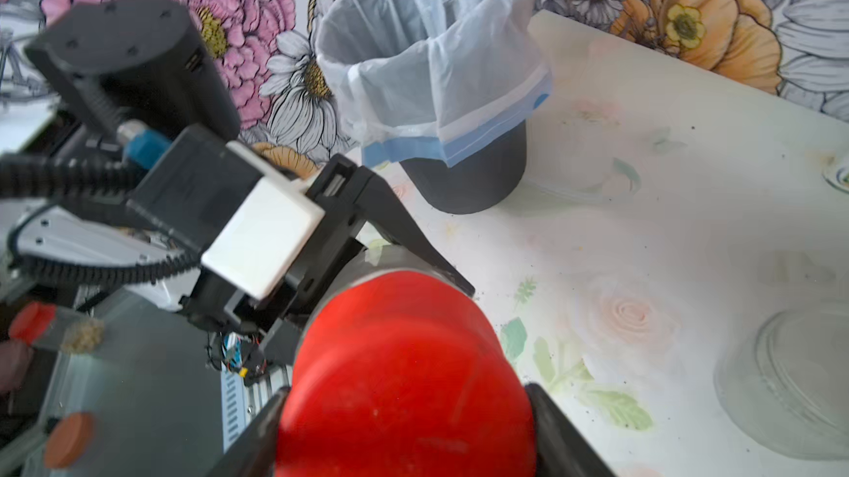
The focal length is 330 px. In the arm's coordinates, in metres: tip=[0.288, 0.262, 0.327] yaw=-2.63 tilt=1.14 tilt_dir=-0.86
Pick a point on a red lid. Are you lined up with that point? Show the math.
Red lid: at (407, 411)
Going straight down, the gripper lands at: (409, 399)
Offset right in the picture ≈ 0.011 m
Offset up in the picture ≈ -0.006 m
Picture right, in the arm's axes = (cos(yaw), sin(yaw)) = (cos(-2.63), sin(-2.63)) = (-0.872, -0.490)
Picture up, in the arm's axes = (-sin(yaw), cos(yaw)) = (0.490, -0.872)
Move = offset right × picture right + offset up × picture up = 0.011 × (-0.872, -0.490) + (-0.006) × (0.490, -0.872) = (-0.013, 0.000) m
Target = tip + move = (0.288, 0.262) + (-0.013, 0.000) = (0.275, 0.262) m
Distance to move = √((-0.013)² + 0.000²) = 0.013 m
Lined up (within 0.02 m)? 0.013 < 0.02, so yes
